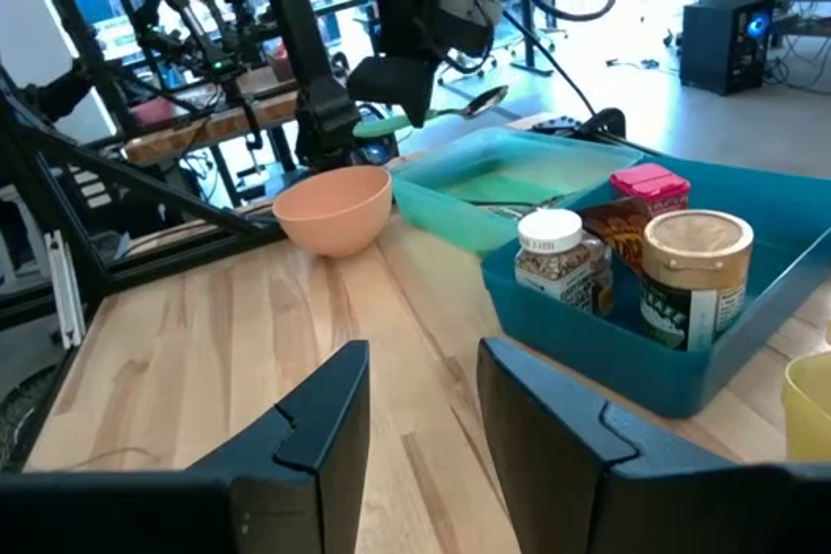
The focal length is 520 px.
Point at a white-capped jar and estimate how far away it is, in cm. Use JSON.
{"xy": [550, 258], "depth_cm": 36.4}
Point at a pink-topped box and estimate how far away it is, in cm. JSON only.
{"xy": [652, 186], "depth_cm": 43.2}
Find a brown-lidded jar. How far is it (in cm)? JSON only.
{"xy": [696, 276], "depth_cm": 29.9}
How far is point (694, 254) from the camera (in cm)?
29.2
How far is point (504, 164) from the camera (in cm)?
74.2
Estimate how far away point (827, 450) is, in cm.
25.8
